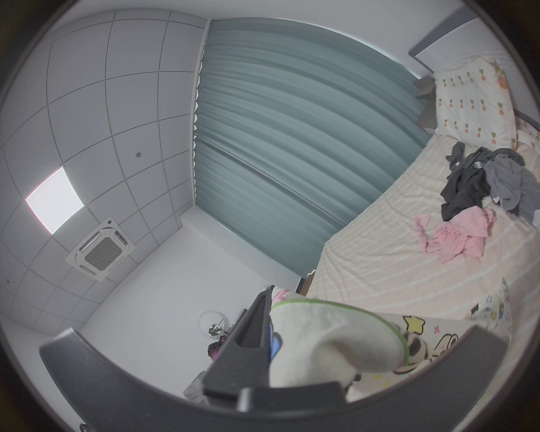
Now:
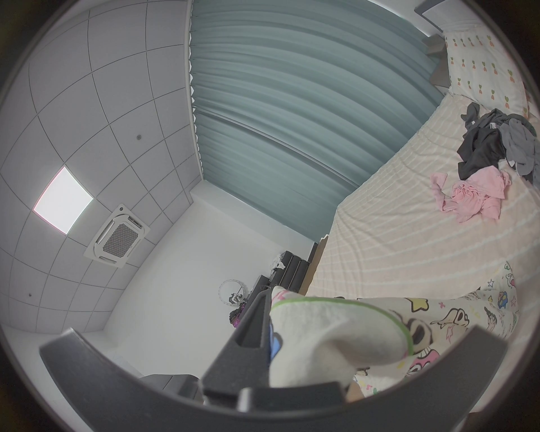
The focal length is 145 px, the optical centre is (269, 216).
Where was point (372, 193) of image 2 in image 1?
[358, 233]
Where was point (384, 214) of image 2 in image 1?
[369, 254]
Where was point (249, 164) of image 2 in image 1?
[241, 196]
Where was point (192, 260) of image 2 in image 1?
[174, 286]
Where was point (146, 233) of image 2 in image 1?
[131, 251]
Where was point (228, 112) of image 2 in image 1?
[227, 144]
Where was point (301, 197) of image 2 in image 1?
[290, 233]
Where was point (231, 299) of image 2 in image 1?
[211, 330]
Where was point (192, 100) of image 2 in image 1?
[194, 128]
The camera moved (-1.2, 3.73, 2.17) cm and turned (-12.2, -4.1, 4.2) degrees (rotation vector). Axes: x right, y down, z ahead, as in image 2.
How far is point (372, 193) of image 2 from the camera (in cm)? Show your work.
In image 1: (358, 233)
Lens distortion: too large to triangulate
Depth ≈ 105.3 cm
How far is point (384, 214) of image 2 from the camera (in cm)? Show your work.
In image 1: (369, 254)
Lens distortion: too large to triangulate
Depth ≈ 79.7 cm
